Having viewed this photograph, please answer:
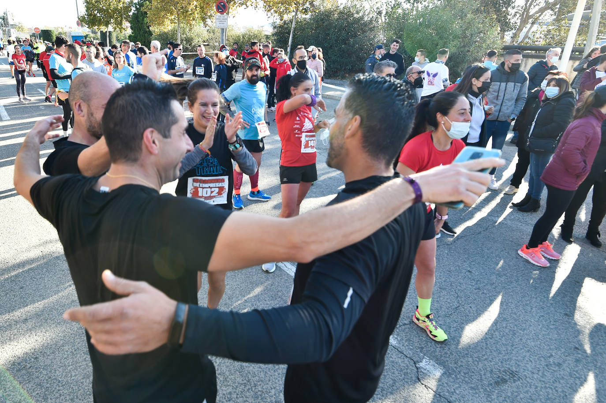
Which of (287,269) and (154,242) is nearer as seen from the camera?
(154,242)

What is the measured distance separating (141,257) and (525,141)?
6718 millimetres

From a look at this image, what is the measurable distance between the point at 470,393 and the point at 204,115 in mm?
2935

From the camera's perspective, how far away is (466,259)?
4.45m

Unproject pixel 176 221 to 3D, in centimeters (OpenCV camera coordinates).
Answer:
(-37, 6, 108)

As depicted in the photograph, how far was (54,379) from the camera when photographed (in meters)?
2.53

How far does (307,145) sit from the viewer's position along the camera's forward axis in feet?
14.1

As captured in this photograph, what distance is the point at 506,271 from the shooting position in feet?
13.9

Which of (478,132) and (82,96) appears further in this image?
(478,132)

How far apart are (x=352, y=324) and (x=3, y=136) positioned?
1006 centimetres

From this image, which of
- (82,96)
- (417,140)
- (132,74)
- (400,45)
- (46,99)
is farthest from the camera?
(400,45)

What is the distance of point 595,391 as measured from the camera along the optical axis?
107 inches

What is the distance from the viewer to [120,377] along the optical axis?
1.28m

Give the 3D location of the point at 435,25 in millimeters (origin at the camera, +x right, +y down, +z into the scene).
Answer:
(5584, -7430, 15812)

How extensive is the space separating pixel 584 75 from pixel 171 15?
77.3ft

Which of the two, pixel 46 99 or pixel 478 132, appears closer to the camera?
pixel 478 132

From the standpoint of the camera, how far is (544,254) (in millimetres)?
4543

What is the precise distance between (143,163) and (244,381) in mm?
1950

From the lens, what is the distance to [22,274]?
3.66m

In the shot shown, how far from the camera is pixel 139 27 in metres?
32.0

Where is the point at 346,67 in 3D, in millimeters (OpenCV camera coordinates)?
(2355, -7354, 20484)

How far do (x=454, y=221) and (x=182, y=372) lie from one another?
4887mm

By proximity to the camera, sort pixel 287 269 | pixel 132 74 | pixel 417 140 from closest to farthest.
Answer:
pixel 417 140, pixel 287 269, pixel 132 74
